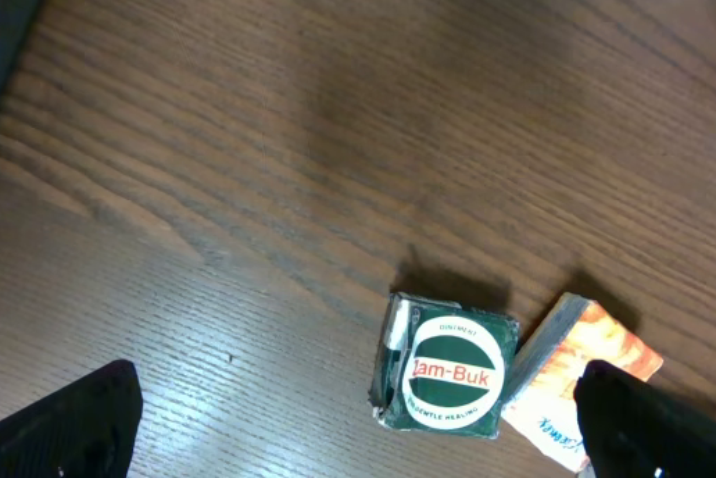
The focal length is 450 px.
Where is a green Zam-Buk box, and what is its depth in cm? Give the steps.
Position in the image: (448, 345)
Endpoints: (430, 430), (456, 304)
Span in the image = √((456 − 430)² + (430 − 304)²) = 129 px
Real span ≈ 6.2 cm
Depth = focal length × real span ÷ span in the image = 450 × 6.2 ÷ 129 = 21.6 cm
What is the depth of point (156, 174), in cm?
22.8
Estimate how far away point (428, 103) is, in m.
0.238
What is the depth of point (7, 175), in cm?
22.2
